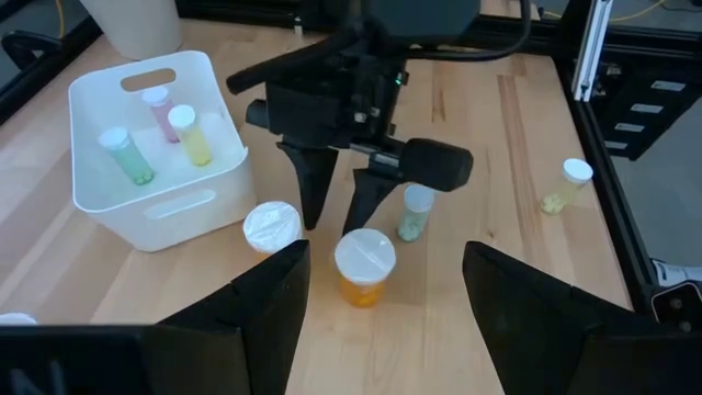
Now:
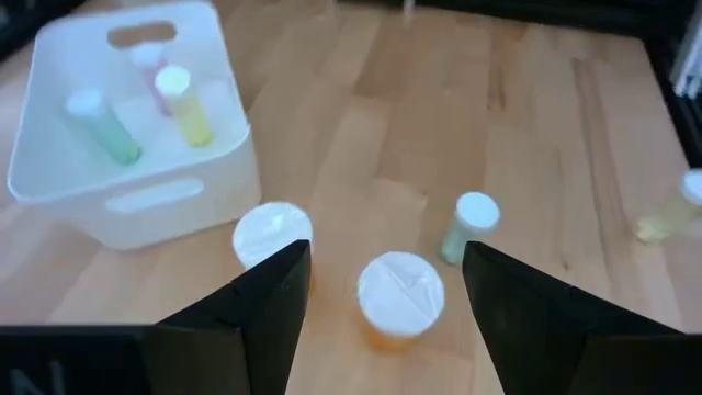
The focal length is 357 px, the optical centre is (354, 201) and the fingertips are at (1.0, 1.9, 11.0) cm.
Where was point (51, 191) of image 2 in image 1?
[98, 206]
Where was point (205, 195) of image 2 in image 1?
[214, 203]
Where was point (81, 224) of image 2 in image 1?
[121, 231]
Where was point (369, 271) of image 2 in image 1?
[342, 243]
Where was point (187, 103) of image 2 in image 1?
[194, 133]
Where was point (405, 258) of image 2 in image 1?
[367, 232]
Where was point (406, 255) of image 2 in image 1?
[368, 230]
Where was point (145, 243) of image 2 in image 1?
[168, 245]
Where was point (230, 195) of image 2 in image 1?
[235, 202]
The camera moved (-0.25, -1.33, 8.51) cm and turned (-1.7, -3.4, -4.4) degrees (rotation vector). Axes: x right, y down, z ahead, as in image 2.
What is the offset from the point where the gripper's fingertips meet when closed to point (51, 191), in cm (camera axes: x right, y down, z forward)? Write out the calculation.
Same point in image 1: (98, 206)
Lens distortion: small
With the camera's turn undone = (98, 206) rotated by (1.7, 3.4, 4.4) degrees = (129, 177)
Parallax in x = 129 - 51 = 78 px
Pixels from centre = 129 - 354 = -225 px
Depth = (focal length * move right - pixels from centre * move ahead) / parallax = (357 * (-0.25) - (-225) * 8.51) / 78 = (-89.25 - (-1914.75)) / 78 = 1825.5 / 78 = 23.4 cm
Right of the camera ~ -20.2 cm
Down from the camera ~ -0.6 cm
From the fingertips = (right, down, depth) - fingertips = (-20.2, -0.6, 23.4) - (1.0, 1.9, 11.0) = (-21.2, -2.5, 12.4) cm
Between the fingers? no
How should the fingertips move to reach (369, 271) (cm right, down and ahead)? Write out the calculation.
Same point in image 1: (342, 243)
Lens distortion: small
With the camera's turn undone = (342, 243) rotated by (1.7, 3.4, 4.4) degrees = (360, 232)
Parallax in y = 232 - 271 = -39 px
Pixels from centre = 232 - 201 = 31 px
Depth = (focal length * move down - pixels from centre * move ahead) / parallax = (357 * (-1.33) - 31 * 8.51) / (-39) = (-474.81 - 263.81) / (-39) = -738.62 / (-39) = 18.9 cm
Right of the camera = (x - centre x) * depth / focal length = (369 - 354) * 18.9 / 357 = 0.8 cm
Down from the camera = (y - centre y) * depth / focal length = (271 - 201) * 18.9 / 357 = 3.7 cm
From the fingertips = (right, down, depth) - fingertips = (0.8, 3.7, 18.9) - (1.0, 1.9, 11.0) = (-0.2, 1.8, 7.9) cm
Between the fingers? no
